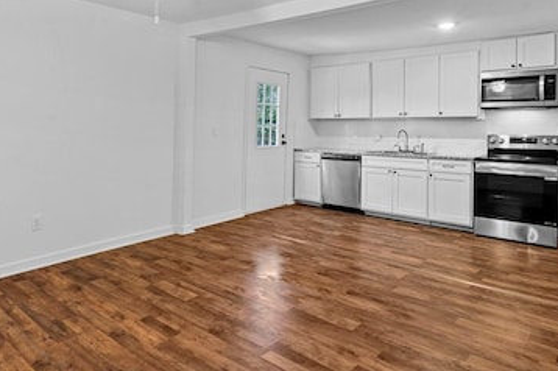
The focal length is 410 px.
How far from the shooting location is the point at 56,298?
3.04m

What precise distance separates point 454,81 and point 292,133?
2.46 meters

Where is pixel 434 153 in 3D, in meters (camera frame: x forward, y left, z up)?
(6.13, -2.21, 0.51)

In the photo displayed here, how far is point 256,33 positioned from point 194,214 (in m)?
2.37

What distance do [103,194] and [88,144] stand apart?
54 centimetres

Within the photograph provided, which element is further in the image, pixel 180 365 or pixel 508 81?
pixel 508 81

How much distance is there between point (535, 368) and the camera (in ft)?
8.09

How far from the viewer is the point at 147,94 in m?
4.37

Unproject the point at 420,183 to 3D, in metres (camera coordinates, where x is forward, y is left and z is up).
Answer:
(5.62, -1.82, 0.08)

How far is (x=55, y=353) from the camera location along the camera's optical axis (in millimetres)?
2354

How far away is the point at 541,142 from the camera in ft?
17.3

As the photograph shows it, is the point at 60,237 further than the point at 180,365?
Yes

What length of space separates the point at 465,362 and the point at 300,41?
4249 mm

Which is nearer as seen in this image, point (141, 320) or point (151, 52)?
point (141, 320)

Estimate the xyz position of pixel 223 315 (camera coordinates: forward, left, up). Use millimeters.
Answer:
(2874, 387, -847)

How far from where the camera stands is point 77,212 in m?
3.91

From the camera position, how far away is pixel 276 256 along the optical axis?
415cm

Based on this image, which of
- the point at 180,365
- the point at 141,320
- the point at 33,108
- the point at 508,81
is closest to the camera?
the point at 180,365

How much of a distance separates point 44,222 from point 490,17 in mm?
4831

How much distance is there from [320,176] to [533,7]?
3536mm

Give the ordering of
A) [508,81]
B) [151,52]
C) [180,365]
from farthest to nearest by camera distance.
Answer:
1. [508,81]
2. [151,52]
3. [180,365]

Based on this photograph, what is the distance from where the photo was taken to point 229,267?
3778 mm

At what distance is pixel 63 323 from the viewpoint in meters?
2.68
